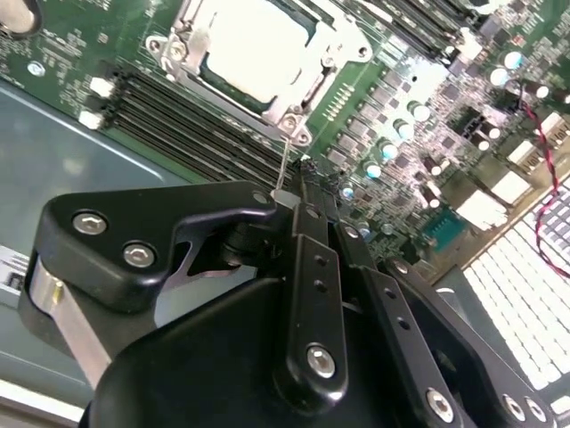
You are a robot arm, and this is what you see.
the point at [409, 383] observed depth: 6.6 cm
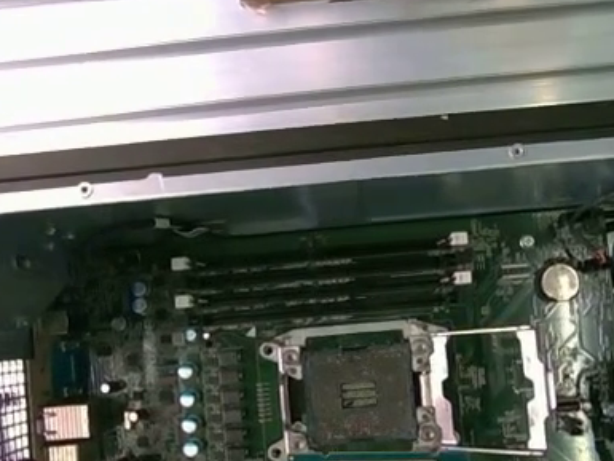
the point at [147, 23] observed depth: 39.8 cm
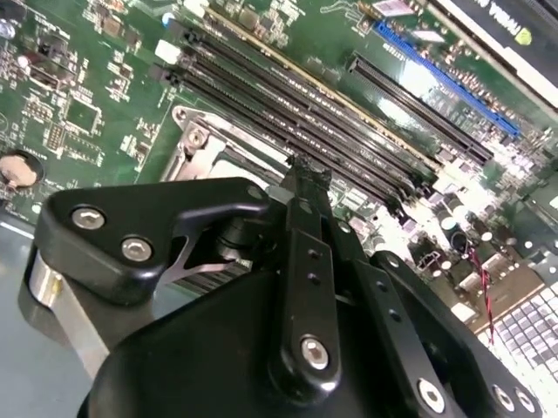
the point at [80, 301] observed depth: 6.7 cm
